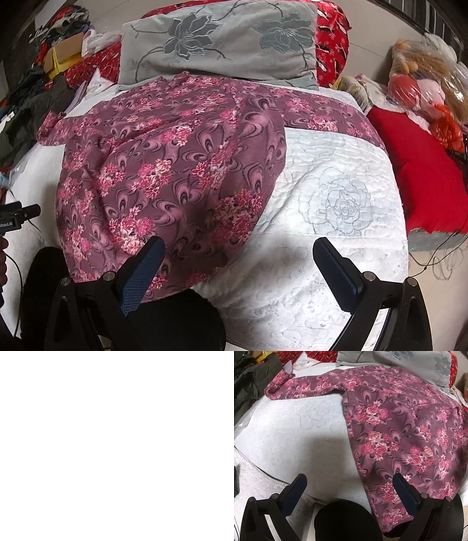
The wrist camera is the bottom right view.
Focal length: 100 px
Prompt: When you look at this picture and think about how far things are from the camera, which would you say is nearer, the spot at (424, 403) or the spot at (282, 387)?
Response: In this photo, of the spot at (424, 403) and the spot at (282, 387), the one closer to the camera is the spot at (424, 403).

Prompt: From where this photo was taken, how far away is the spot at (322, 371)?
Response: The camera is separated from the spot at (322, 371) by 0.34 meters.

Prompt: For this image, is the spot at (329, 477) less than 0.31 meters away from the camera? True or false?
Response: True.

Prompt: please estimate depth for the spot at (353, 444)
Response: From the viewpoint of this photo, the spot at (353, 444) is 0.17 meters away.

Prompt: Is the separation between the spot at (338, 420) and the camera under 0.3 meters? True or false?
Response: True.

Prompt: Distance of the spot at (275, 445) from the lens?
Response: The depth at the spot at (275, 445) is 0.19 meters.

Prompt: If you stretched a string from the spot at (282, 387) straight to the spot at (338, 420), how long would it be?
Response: Measured in 3D, the distance from the spot at (282, 387) to the spot at (338, 420) is 0.26 meters.

